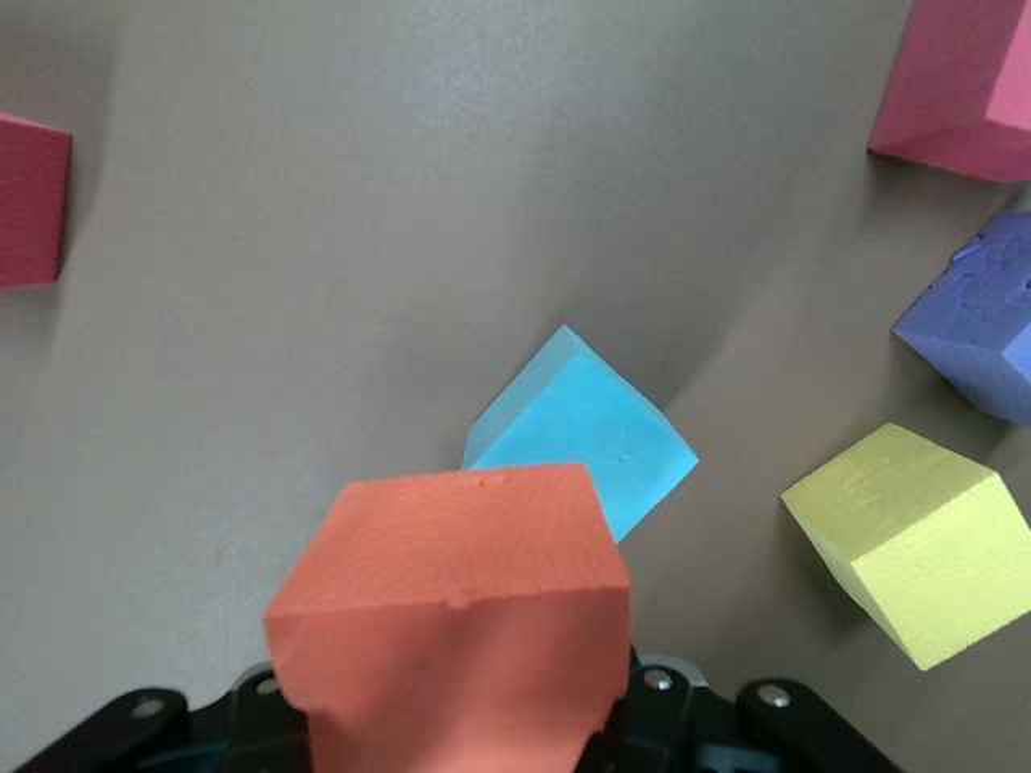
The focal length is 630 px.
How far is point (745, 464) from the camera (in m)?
0.277
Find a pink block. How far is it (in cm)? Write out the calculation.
Position in the image: (34, 152)
Edges: (36, 124), (36, 284)
Span in pixels = 284 - 124 = 160 px
Actual span ≈ 5.9 cm
Depth = focal length · actual span / span in pixels = 630 · 5.9 / 160 = 23.2 cm
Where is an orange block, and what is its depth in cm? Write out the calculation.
Position in the image: (448, 620)
Edges: (264, 618), (629, 618)
Span in pixels = 629 - 264 = 365 px
Actual span ≈ 6.1 cm
Depth = focal length · actual span / span in pixels = 630 · 6.1 / 365 = 10.5 cm
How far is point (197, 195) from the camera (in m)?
0.242
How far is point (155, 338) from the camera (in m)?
0.256
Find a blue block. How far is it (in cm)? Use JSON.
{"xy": [567, 409], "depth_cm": 20.6}
